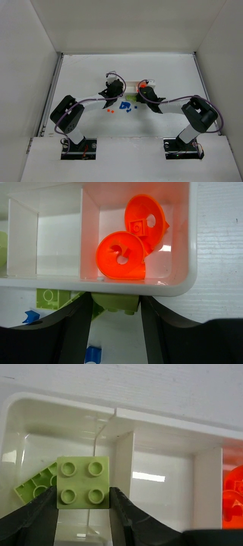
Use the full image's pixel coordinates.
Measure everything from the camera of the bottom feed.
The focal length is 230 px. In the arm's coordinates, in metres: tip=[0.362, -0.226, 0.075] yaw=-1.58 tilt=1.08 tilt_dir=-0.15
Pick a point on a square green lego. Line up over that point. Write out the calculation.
Square green lego: at (83, 482)
Spot straight below the gripper: (87, 491)
Offset right in the image: about -0.003 m
Offset up in the image: about 0.005 m
Image right, in the arm's axes = (cos(yaw), sin(yaw)) = (cos(-1.58), sin(-1.58)) = (-0.009, -1.000)
Image up, in the arm's axes = (-sin(yaw), cos(yaw)) = (1.000, -0.009)
Move = offset right * image right + offset up * image up = -0.003 * (-0.009, -1.000) + 0.005 * (1.000, -0.009) = (0.005, 0.003) m
Target = tip + move = (0.362, -0.226) + (0.005, 0.003) = (0.367, -0.223) m
Distance to move = sqrt(0.005^2 + 0.003^2) = 0.006 m
Lined up before moving (within 0.02 m)? 0.006 < 0.02, so yes
